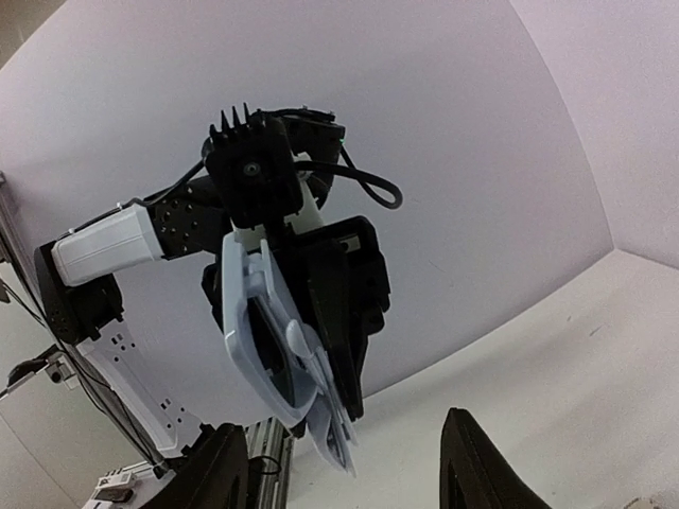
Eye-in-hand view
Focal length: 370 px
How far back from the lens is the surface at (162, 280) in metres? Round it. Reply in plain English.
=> Roughly 0.59 m.
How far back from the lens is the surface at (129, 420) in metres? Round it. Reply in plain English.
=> Roughly 0.64 m.
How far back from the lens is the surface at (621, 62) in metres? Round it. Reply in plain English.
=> Roughly 0.35 m.
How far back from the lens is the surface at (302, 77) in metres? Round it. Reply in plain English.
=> Roughly 0.53 m.
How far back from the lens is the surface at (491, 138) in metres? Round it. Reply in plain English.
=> Roughly 0.56 m.
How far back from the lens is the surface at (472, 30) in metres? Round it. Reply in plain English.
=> Roughly 0.52 m.
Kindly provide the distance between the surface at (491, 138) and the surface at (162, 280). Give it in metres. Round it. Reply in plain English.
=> The distance is about 0.62 m.
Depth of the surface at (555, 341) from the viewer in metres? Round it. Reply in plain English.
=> It's roughly 0.47 m from the lens.
